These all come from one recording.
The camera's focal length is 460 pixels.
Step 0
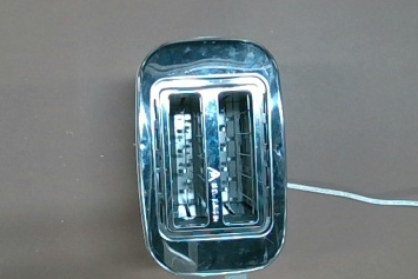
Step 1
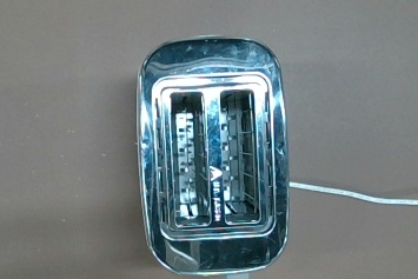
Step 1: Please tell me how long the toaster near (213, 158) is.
246 mm end to end.
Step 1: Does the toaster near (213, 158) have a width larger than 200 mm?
No.
